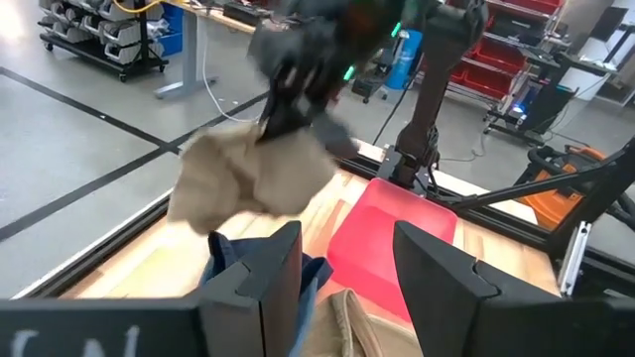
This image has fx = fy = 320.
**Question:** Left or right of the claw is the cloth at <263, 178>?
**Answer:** Left

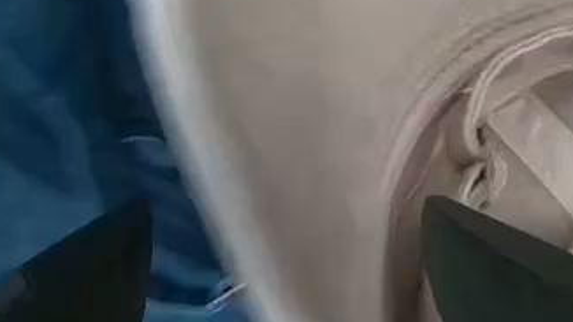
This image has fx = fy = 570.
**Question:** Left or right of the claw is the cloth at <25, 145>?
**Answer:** Left

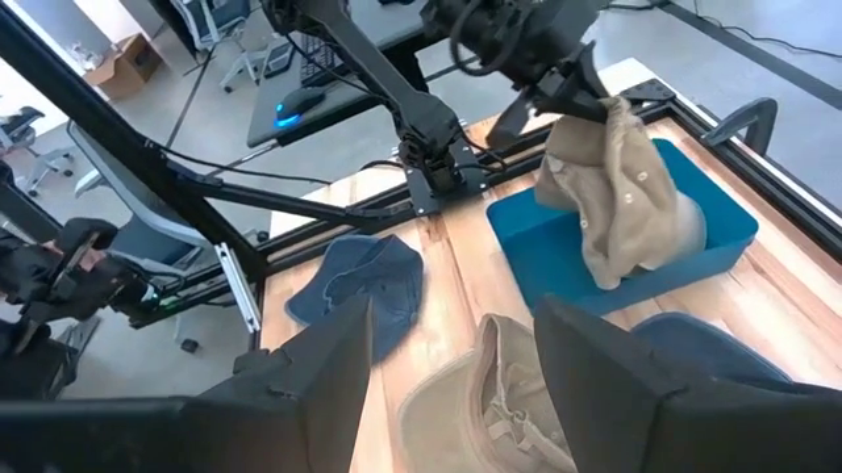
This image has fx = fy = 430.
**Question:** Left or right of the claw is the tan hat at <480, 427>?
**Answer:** Right

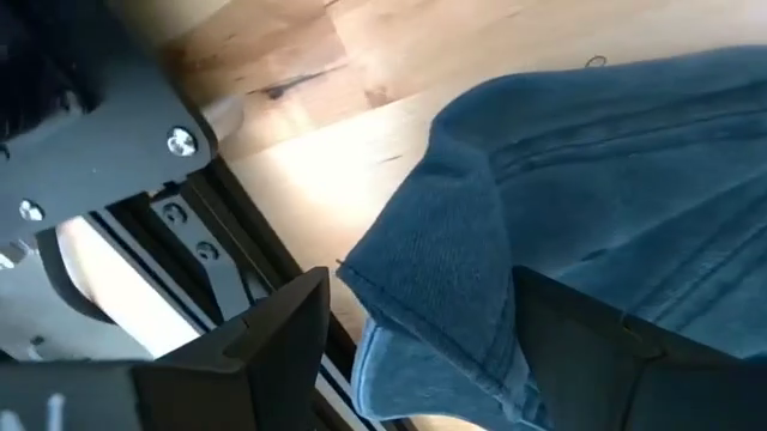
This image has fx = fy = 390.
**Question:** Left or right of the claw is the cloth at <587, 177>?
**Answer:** Right

